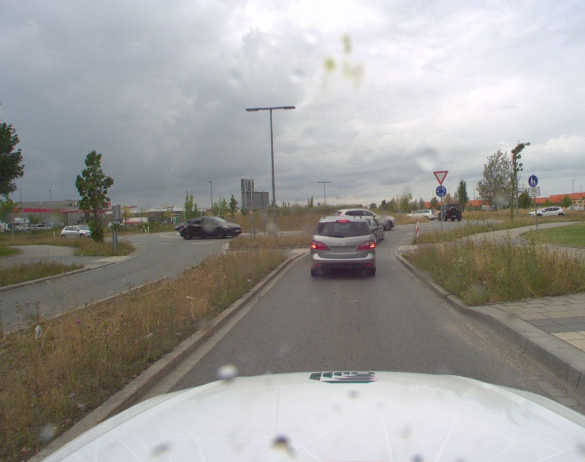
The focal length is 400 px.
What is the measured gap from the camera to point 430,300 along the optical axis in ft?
23.6

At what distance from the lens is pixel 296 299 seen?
7.81 metres

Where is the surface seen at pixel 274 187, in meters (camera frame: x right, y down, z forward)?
(-0.79, -2.24, 20.88)

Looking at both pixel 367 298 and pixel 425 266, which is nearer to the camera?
pixel 367 298

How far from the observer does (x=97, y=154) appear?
27.1m

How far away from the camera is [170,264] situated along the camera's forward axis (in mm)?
15602

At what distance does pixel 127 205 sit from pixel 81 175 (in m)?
55.7

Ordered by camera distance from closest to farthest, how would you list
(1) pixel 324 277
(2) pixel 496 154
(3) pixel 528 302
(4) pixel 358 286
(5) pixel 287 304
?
(3) pixel 528 302
(5) pixel 287 304
(4) pixel 358 286
(1) pixel 324 277
(2) pixel 496 154

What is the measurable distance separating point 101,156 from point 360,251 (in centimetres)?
2274

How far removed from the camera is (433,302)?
7.00 m

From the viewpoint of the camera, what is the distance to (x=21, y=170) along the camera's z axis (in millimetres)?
21947

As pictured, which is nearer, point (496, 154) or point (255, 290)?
point (255, 290)

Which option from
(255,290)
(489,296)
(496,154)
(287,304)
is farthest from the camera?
(496,154)

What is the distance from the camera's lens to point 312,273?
10432 mm

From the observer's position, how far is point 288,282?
9.76m

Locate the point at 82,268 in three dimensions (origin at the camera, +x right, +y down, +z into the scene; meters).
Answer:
(-7.41, 1.32, 15.43)

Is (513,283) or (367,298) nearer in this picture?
(513,283)

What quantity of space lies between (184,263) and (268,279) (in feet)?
20.9

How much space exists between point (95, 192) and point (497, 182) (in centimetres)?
5784

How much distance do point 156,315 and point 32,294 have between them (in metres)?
6.94

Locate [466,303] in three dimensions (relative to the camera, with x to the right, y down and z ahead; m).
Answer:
(2.90, 1.19, 6.31)

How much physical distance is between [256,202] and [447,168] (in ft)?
34.3

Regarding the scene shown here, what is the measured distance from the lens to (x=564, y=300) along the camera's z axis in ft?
18.7
